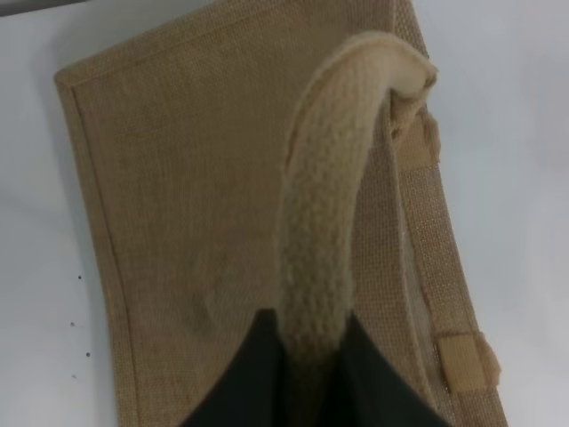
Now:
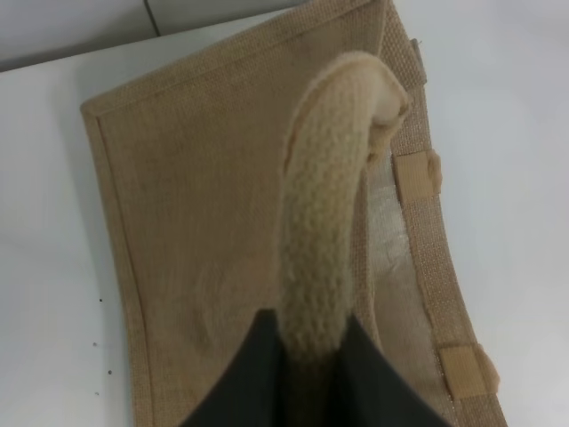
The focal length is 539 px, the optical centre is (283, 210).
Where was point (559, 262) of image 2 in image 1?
out of view
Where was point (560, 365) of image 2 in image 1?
out of view
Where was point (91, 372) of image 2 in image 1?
[69, 356]
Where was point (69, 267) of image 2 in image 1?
[47, 244]
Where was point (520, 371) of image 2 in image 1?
[530, 380]
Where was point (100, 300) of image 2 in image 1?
[79, 277]
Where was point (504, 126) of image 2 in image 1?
[530, 112]
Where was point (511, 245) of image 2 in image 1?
[529, 245]
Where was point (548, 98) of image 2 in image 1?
out of view
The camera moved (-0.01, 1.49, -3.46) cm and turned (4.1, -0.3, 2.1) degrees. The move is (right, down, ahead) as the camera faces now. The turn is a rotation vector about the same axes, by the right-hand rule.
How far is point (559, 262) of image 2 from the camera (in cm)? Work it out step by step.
Match in image 1: out of view, so can't triangulate
Depth by eye ≈ 35.2 cm
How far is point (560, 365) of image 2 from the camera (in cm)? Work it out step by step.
Match in image 1: out of view, so can't triangulate
Depth by eye ≈ 34.6 cm
